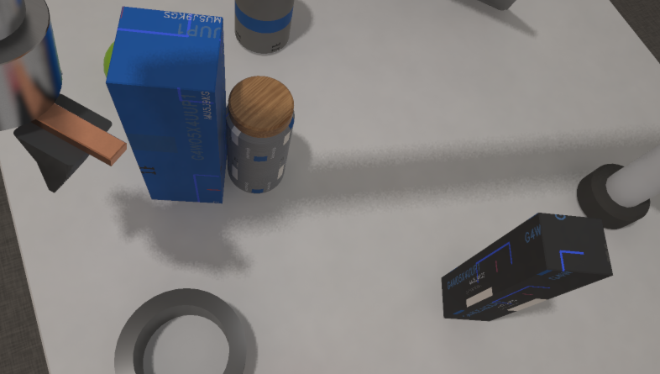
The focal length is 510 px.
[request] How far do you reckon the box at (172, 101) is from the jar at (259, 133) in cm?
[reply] 8.5 centimetres
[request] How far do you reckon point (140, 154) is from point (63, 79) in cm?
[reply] 20.5 centimetres
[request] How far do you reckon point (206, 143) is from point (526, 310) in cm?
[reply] 36.4 centimetres
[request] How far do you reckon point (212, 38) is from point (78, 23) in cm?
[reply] 31.6 centimetres
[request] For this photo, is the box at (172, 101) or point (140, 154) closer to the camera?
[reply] the box at (172, 101)
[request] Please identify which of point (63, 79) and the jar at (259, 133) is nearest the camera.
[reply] the jar at (259, 133)
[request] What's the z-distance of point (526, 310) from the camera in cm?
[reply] 52.8 centimetres
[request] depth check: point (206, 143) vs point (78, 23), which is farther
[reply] point (78, 23)
